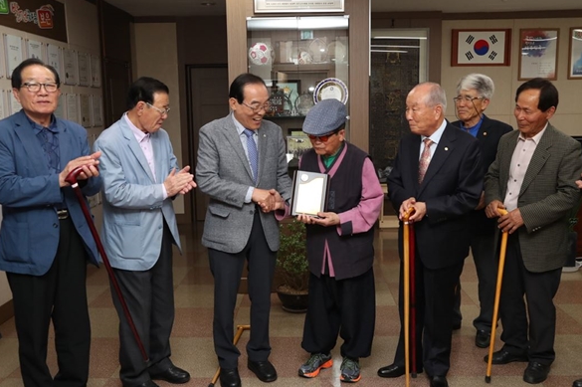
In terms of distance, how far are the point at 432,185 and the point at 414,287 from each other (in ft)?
1.94

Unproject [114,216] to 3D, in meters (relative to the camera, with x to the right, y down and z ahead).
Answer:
(-0.94, 0.12, 2.97)

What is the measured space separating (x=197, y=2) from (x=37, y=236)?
16.2ft

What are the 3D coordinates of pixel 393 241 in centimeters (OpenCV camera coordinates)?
(128, 60, 693)

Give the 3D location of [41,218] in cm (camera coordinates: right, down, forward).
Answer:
(-119, 12, 268)

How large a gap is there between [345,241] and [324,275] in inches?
9.9

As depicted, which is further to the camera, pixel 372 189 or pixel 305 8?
pixel 305 8

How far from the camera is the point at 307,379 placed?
3290mm

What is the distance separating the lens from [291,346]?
377 centimetres

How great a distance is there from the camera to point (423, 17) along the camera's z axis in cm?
759

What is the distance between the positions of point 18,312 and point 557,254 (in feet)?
9.46

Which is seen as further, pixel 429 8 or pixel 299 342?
pixel 429 8

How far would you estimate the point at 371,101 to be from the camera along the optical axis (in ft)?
25.6

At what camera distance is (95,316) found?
4.48m

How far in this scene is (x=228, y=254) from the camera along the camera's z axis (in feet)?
10.2

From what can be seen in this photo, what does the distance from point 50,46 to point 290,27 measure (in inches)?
94.2

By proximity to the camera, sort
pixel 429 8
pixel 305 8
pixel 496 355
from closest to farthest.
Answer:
pixel 496 355 → pixel 305 8 → pixel 429 8

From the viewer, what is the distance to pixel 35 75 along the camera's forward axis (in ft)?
8.57

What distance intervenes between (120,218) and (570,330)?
10.5 ft

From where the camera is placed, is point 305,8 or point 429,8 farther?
point 429,8

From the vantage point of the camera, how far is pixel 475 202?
9.65 feet

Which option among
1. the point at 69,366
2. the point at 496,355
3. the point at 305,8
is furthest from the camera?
the point at 305,8

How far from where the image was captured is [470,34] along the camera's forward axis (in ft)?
25.2
